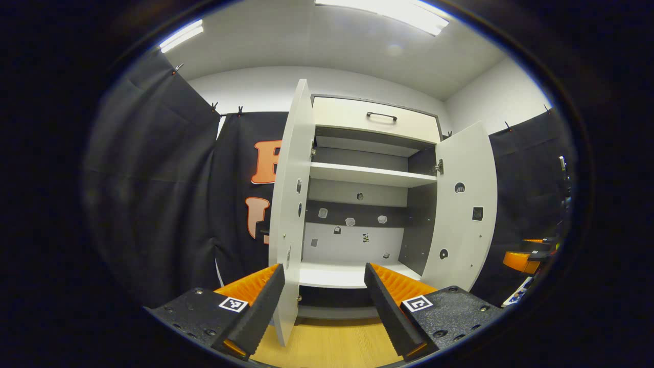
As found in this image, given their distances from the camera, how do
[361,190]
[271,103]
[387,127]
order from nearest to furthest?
[387,127], [361,190], [271,103]

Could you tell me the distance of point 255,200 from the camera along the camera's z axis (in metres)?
0.505

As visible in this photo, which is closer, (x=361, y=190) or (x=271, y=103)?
(x=361, y=190)

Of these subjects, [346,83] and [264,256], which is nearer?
[264,256]

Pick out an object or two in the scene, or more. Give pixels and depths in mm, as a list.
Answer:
- white double-door shoe cabinet [368, 204]: 445 mm

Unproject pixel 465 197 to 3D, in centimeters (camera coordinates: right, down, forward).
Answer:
(24.4, 2.2, 20.9)

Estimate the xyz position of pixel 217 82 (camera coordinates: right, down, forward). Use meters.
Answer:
(-0.968, -1.051, 0.914)

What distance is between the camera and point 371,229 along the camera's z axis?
44.3 centimetres

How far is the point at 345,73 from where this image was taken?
98.7 cm

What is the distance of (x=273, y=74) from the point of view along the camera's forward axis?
96.2 cm

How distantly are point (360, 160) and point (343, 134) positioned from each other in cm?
11.8

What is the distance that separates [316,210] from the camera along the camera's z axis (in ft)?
1.447

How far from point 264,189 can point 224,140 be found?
0.296 metres

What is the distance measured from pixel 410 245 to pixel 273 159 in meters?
0.519

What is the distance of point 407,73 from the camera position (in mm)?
864

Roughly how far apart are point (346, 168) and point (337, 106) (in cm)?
15.6

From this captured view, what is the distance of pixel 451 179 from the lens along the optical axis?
0.250m

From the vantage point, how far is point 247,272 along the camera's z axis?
506mm
